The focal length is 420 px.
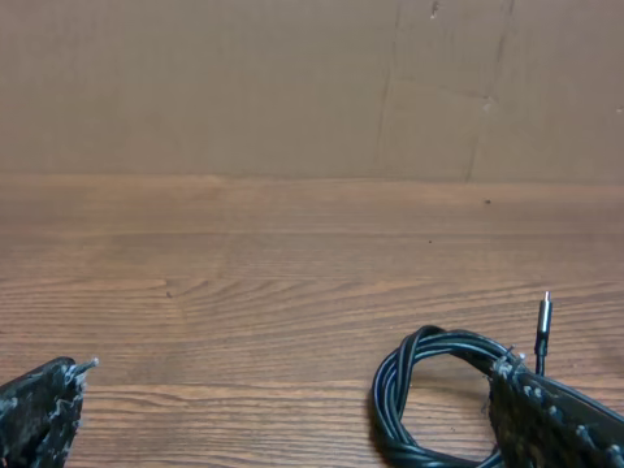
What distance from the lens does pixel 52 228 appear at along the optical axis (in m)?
0.46

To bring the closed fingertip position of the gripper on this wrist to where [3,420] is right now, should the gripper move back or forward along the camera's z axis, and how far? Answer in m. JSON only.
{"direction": "back", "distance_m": 0.028}

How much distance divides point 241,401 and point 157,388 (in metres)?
0.06

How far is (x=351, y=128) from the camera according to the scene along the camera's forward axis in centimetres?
59.8

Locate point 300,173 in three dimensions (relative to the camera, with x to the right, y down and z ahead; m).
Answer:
(-0.017, -0.089, 0.624)

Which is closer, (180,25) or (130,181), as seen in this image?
(180,25)

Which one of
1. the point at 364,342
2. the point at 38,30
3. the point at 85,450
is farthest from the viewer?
the point at 38,30

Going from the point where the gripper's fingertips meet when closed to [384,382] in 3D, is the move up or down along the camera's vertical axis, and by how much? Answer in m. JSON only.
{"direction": "down", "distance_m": 0.063}

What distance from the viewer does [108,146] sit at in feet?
1.90

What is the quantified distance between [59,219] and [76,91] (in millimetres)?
181

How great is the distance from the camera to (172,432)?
26.2cm

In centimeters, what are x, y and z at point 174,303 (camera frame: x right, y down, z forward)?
(-12.1, 6.1, 36.8)

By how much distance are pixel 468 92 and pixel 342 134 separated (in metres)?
0.18

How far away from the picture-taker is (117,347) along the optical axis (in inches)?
12.55

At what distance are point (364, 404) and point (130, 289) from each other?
23.1 cm

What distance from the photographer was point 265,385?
0.977ft

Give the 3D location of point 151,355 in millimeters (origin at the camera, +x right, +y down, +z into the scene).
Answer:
(-122, 92, 315)

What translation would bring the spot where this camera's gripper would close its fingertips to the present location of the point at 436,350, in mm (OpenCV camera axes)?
(89, 45, 194)

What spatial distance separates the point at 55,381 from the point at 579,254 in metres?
0.53

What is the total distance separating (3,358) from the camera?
0.993 feet

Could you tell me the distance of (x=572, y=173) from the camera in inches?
26.18

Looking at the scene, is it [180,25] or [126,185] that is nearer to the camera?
[180,25]

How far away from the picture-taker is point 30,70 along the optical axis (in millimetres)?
525

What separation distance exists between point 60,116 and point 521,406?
636mm

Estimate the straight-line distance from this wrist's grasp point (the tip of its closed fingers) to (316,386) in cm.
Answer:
21.9

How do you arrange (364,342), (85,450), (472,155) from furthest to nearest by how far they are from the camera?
(472,155), (364,342), (85,450)

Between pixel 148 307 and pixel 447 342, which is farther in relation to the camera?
pixel 148 307
